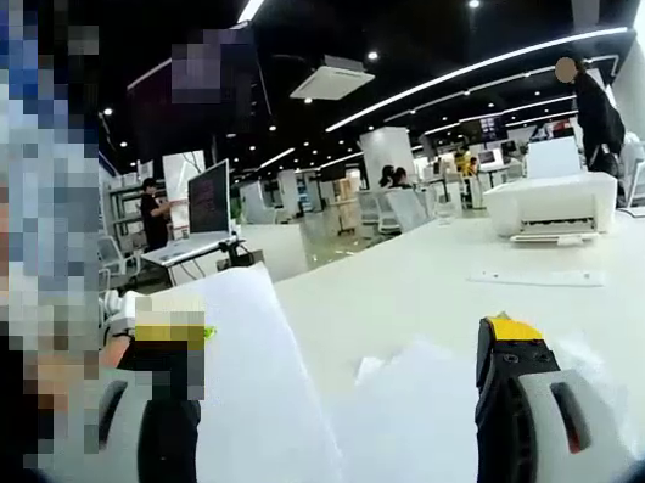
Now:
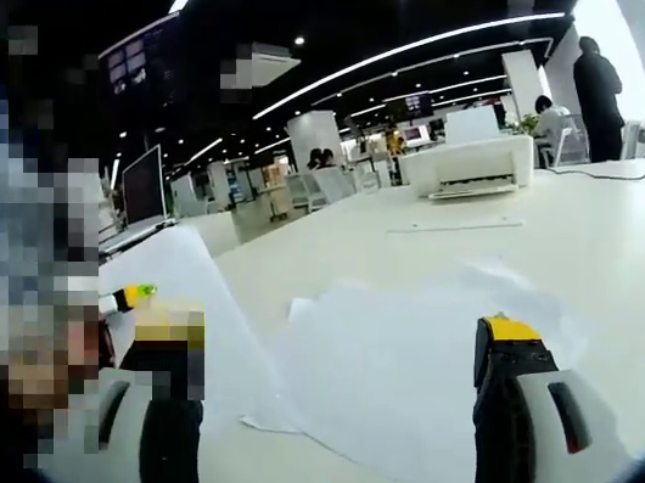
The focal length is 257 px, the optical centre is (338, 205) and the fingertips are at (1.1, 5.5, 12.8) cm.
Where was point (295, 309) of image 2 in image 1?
[364, 370]
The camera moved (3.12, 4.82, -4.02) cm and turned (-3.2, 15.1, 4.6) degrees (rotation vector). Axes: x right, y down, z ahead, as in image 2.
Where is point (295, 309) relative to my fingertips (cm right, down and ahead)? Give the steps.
In image 1: (364, 370)
Lens distortion: too large to triangulate
Depth by eye ≈ 32.3 cm
Right of the camera ≈ -5.8 cm
Down from the camera ≈ 14.1 cm
Offset = (right, down, depth) − fingertips = (-5.8, 14.1, 32.3) − (1.1, 5.5, 12.8) = (-6.9, 8.6, 19.5) cm
If I closed now, would that point be between the fingertips? no
